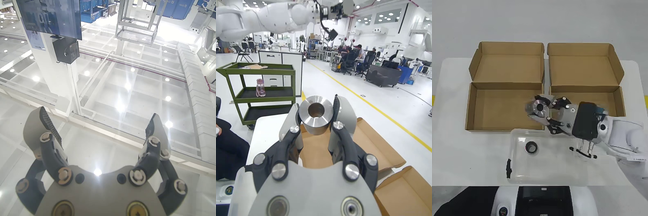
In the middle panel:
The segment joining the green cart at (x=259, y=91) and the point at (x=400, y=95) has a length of 3.21 metres.
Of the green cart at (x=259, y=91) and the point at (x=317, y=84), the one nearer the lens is the green cart at (x=259, y=91).
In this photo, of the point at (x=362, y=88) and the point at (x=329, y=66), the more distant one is the point at (x=329, y=66).
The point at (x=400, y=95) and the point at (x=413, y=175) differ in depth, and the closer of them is the point at (x=413, y=175).
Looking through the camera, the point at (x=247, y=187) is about 0.31 metres away.
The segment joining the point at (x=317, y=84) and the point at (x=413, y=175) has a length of 2.44 metres.
